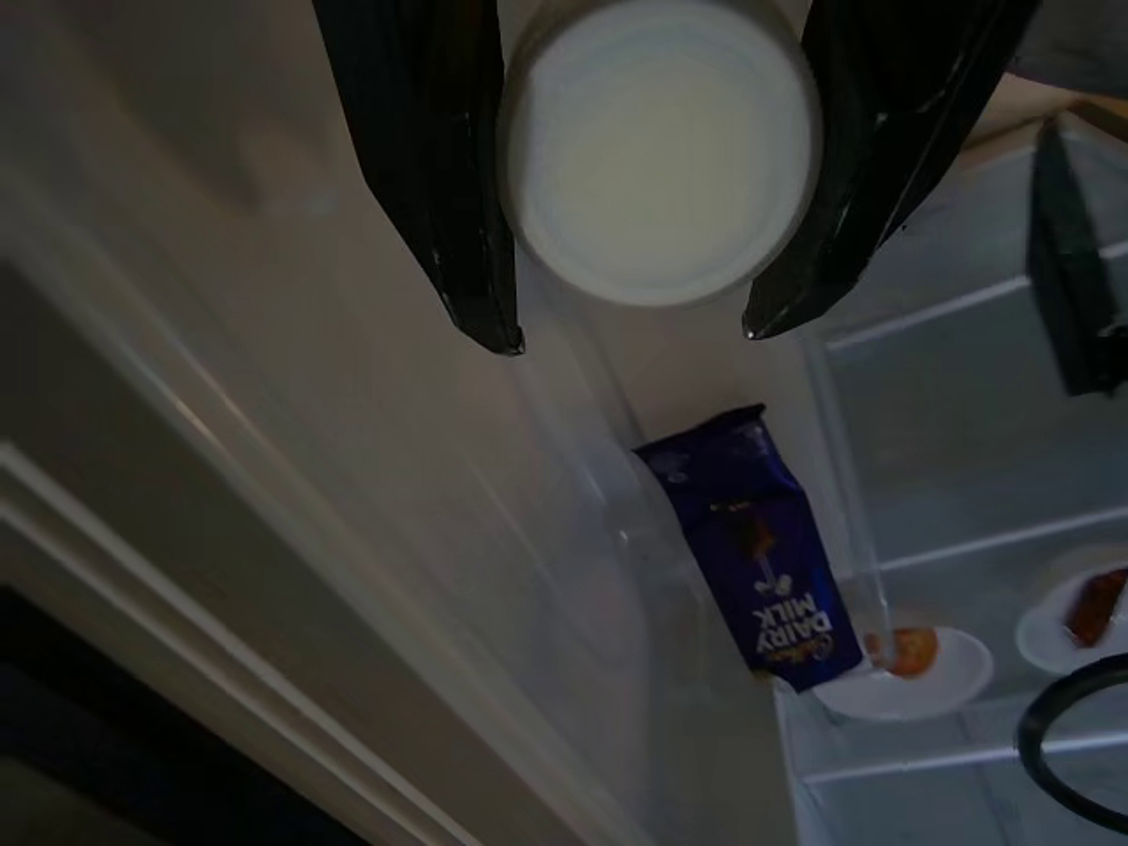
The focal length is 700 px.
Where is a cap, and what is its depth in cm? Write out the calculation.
Location: (661, 150)
Opposite edges: (497, 154), (820, 154)
Span in the image = 820 - 497 = 323 px
Actual span: about 3.4 cm
Depth = focal length * actual span / span in the image = 700 * 3.4 / 323 = 7.4 cm
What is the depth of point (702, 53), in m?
0.07
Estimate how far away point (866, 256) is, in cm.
8.4
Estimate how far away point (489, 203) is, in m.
0.08
